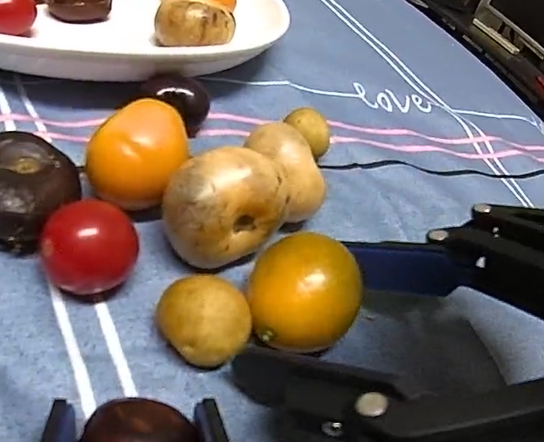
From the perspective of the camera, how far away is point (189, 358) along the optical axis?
14.0 centimetres

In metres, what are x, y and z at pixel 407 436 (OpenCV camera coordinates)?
(0.032, 0.045, 0.098)

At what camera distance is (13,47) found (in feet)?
0.585

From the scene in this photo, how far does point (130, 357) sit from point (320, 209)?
0.383 feet

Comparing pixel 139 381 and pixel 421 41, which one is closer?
pixel 139 381

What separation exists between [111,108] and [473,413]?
19.8 centimetres

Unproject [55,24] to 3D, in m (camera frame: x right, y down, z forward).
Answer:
(-0.121, -0.123, 0.257)

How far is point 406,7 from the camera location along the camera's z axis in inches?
22.37

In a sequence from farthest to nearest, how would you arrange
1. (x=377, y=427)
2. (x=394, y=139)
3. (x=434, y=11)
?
(x=434, y=11) > (x=394, y=139) > (x=377, y=427)

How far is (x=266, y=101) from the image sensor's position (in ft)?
0.908

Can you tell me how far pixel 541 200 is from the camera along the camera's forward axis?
1.112 ft

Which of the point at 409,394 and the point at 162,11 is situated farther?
the point at 162,11

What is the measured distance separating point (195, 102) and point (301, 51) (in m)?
0.157

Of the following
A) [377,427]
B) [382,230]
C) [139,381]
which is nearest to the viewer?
[377,427]

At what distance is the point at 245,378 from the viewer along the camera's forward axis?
0.139 meters

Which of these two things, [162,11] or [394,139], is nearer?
[162,11]

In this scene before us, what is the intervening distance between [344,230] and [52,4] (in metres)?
0.209

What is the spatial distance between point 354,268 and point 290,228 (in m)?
0.054

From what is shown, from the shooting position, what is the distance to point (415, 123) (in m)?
0.329

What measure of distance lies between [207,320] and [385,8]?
18.99 inches

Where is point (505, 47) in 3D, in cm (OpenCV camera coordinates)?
(63.0, -45.2, 111.2)

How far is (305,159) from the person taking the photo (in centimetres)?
19.2

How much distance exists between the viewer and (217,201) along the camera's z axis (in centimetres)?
15.4
